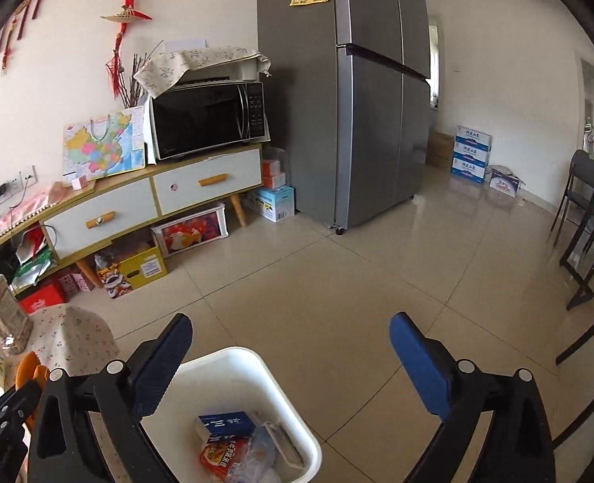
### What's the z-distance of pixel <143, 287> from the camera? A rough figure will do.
About 80 centimeters.

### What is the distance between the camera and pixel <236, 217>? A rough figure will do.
About 122 centimeters.

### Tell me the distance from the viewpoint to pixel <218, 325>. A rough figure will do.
About 68 centimeters from the camera.

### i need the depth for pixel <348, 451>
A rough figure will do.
I'd estimate 36 centimeters.

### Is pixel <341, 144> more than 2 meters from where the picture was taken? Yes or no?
no

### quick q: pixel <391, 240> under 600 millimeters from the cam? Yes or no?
no

